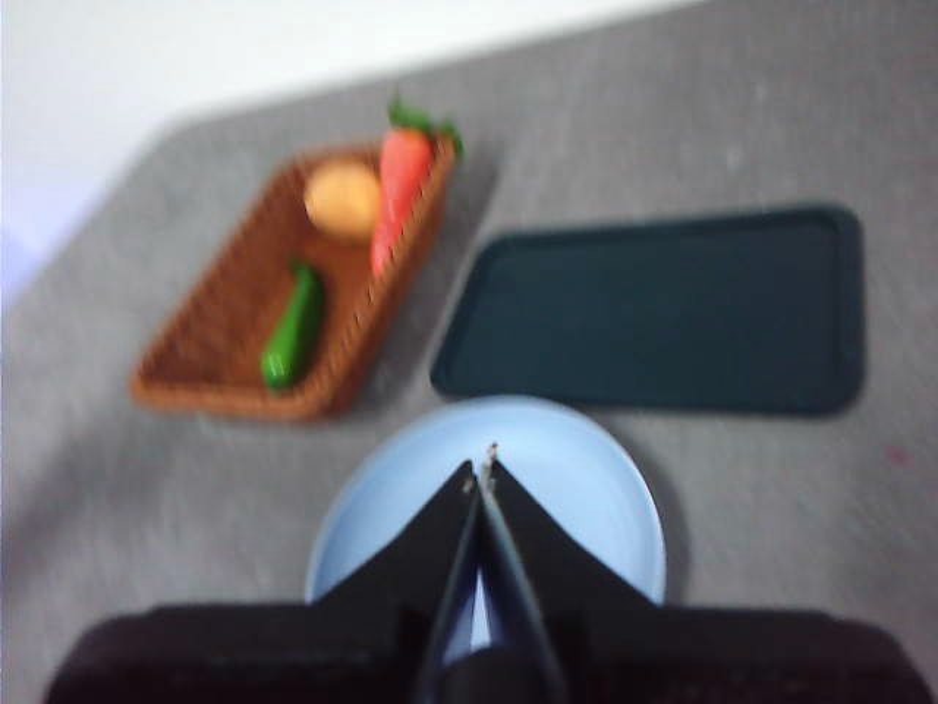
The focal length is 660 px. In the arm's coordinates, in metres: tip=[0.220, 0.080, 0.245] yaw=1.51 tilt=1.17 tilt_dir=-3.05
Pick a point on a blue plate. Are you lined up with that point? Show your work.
Blue plate: pixel (586, 470)
Where the gripper would land if lowered straight down: below the picture
Gap right in the picture ~ -0.010 m
Gap up in the picture ~ 0.152 m
Picture right, in the arm's axes = (cos(yaw), sin(yaw)) = (cos(1.51), sin(1.51)) = (0.061, 0.998)
Picture up, in the arm's axes = (-sin(yaw), cos(yaw)) = (-0.998, 0.061)
Move = gap right * picture right + gap up * picture up = -0.010 * (0.061, 0.998) + 0.152 * (-0.998, 0.061) = (-0.152, -0.001) m
New position = tip + move = (0.220, 0.080) + (-0.152, -0.001) = (0.068, 0.079) m
Distance to move = sqrt((-0.152)**2 + (-0.001)**2) = 0.152 m
Lined up (within 0.02 m)? 0.152 >= 0.02, so no
